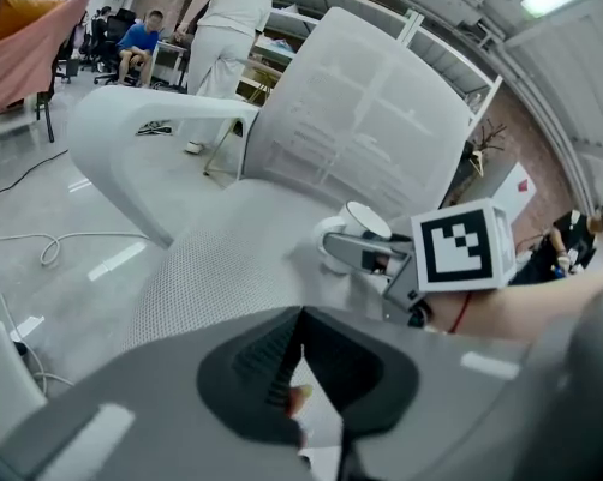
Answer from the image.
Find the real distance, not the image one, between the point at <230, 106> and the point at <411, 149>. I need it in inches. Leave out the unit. 14.7
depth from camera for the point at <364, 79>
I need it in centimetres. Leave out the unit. 26.8
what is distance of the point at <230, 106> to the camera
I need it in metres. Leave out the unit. 0.209
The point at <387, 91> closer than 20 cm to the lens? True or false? false
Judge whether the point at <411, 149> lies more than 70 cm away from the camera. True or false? false
